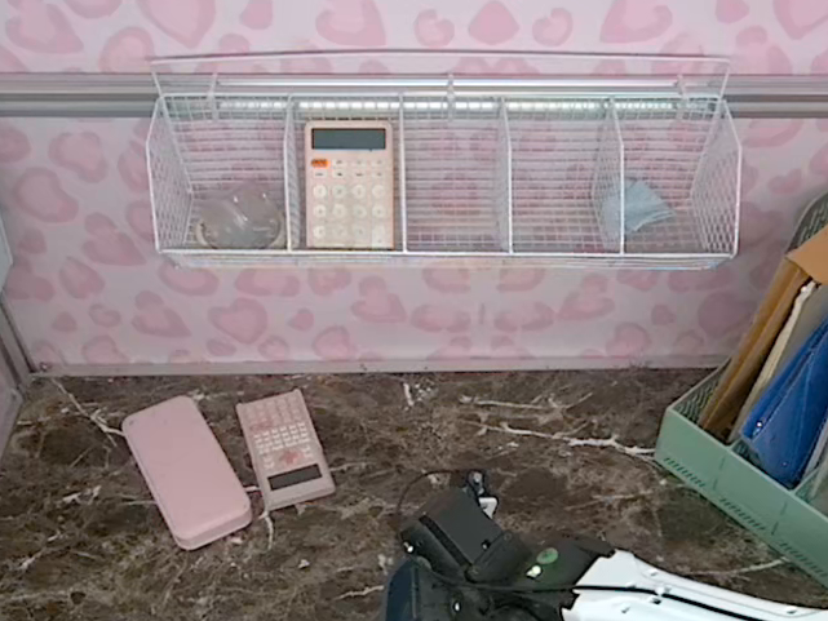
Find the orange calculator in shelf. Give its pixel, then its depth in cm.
(349, 164), 95.0 cm
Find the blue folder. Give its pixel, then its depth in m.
(779, 435), 1.011 m
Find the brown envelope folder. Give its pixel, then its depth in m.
(805, 271), 0.841 m
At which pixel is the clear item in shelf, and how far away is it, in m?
(247, 218), 0.949 m
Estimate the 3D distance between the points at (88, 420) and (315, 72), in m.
0.504
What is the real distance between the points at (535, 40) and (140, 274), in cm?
53.3
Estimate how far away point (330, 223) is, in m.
0.966
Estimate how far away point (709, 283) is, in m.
1.177
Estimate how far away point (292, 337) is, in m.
1.239
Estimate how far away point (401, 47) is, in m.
0.952
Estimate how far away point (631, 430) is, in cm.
116.3
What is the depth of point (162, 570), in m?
1.051
